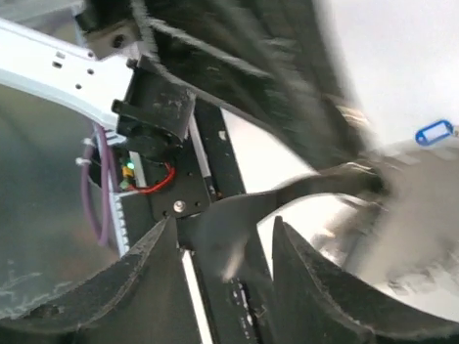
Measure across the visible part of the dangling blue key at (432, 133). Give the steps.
Actual size ~ 5.0 cm
Edges: (417, 141), (451, 124)
Size in pixels = sqrt((451 - 417)**2 + (141 - 124)**2) = 38 px
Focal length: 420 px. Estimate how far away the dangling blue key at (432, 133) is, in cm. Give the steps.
Distance = focal length * actual size / size in pixels = 420 * 5.0 / 38 = 55.3 cm
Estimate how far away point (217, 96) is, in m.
0.147
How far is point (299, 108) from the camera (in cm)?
11.9
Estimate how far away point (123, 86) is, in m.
0.402
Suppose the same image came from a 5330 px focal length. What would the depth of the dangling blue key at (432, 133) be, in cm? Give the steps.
Distance = focal length * actual size / size in pixels = 5330 * 5.0 / 38 = 701.3 cm
